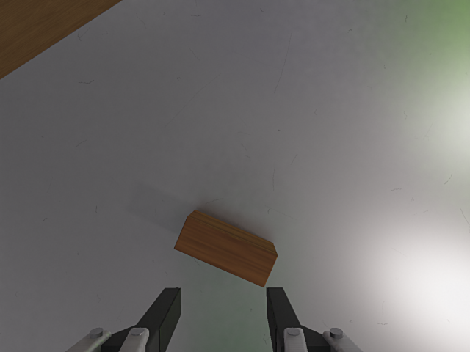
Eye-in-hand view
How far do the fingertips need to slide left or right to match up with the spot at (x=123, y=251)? 4.6 in left
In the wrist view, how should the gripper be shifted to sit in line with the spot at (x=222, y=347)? 0.4 in left, then 4.9 in down
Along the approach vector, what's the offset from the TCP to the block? 4.4 in
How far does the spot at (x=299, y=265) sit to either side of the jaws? 2.8 in right
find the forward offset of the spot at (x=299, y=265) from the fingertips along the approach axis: 6.2 in
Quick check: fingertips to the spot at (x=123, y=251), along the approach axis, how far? 6.3 in
